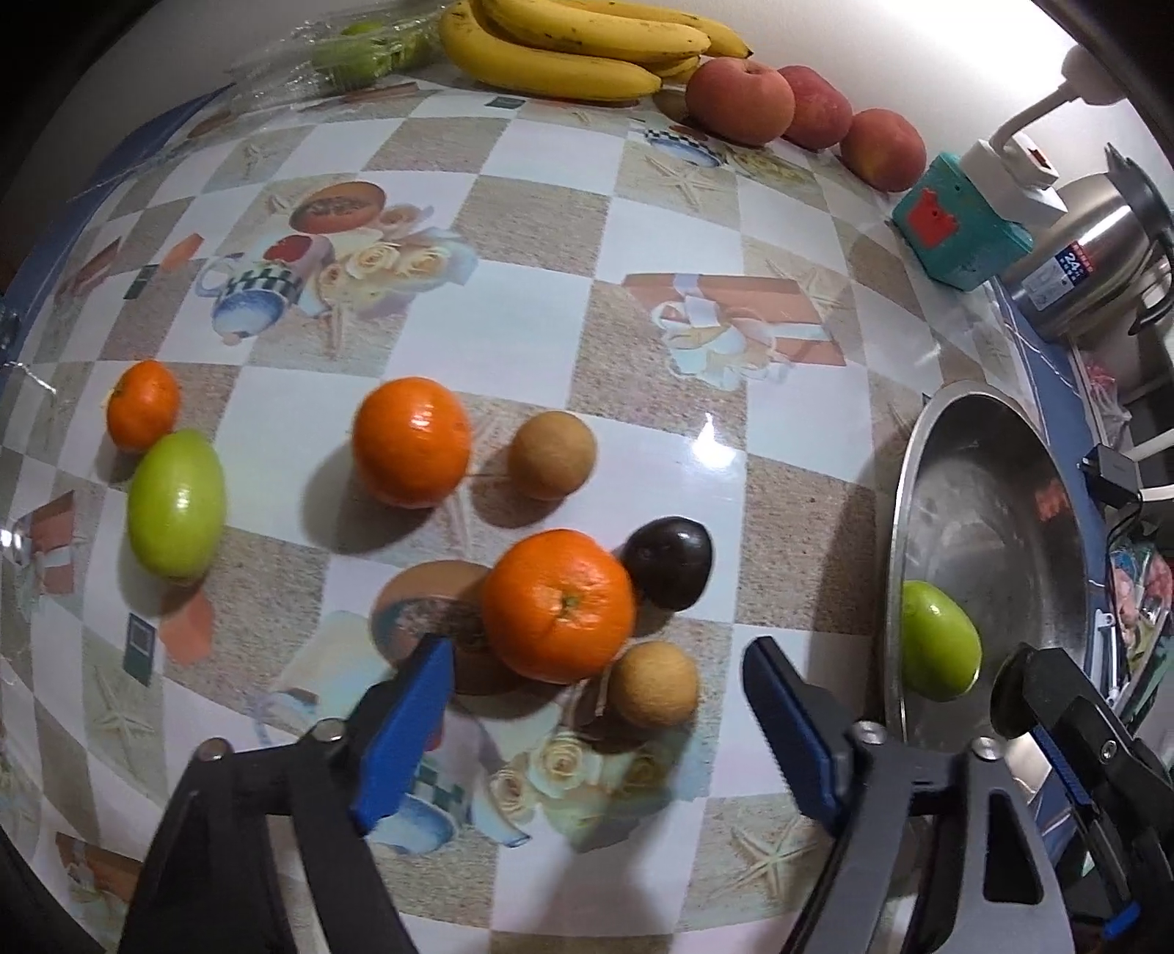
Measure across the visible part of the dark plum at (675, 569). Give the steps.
True size ≈ 2.8 cm
Opposite edges: (651, 521), (693, 605)
Size in pixels = √((693 - 651)² + (605 - 521)²) = 94 px
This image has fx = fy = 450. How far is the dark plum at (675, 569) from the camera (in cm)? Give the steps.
Depth = focal length · true size / size in pixels = 450 · 2.8 / 94 = 13.4 cm
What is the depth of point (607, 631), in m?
0.107
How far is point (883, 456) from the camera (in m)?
0.172
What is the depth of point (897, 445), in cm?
17.5
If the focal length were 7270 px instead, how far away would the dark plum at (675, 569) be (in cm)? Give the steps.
Depth = focal length · true size / size in pixels = 7270 · 2.8 / 94 = 216.6 cm
